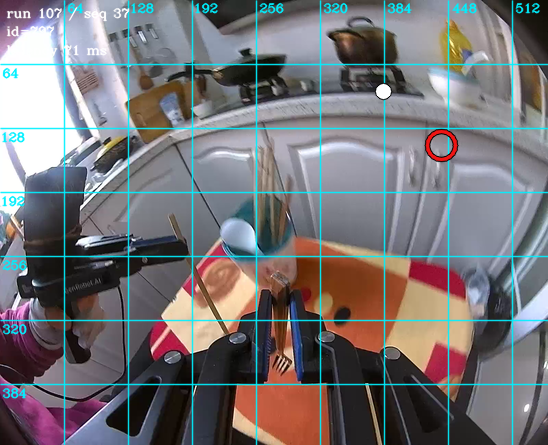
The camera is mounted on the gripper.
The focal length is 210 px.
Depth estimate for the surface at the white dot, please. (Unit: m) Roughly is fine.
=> 0.39 m.
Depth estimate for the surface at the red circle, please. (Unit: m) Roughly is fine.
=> 0.35 m.
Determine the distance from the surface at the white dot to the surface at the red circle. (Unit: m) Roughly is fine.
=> 0.20 m.
